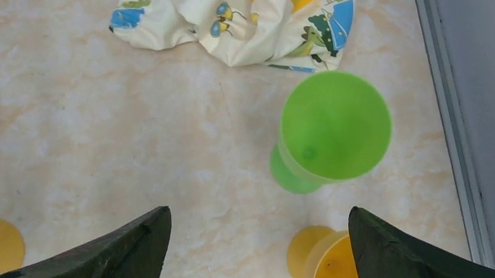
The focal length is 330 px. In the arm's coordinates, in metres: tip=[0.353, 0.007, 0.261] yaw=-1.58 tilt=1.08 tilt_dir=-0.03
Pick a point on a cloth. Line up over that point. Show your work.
Cloth: pixel (278, 14)
Where the gripper would land: (252, 226)
Gap right in the image ≈ 0.022 m
Gap up in the image ≈ 0.214 m
Image right, in the arm's axes = (cos(yaw), sin(yaw)) = (cos(-1.58), sin(-1.58)) = (-0.009, -1.000)
Image up, in the arm's axes = (-sin(yaw), cos(yaw)) = (1.000, -0.009)
Move = gap right * image right + gap up * image up = 0.022 * (-0.009, -1.000) + 0.214 * (1.000, -0.009) = (0.214, -0.024) m
Target = tip + move = (0.353, 0.007) + (0.214, -0.024) = (0.567, -0.017) m
Distance to move = sqrt(0.214^2 + (-0.024)^2) = 0.215 m
Already lined up (within 0.02 m)? 0.215 >= 0.02, so no
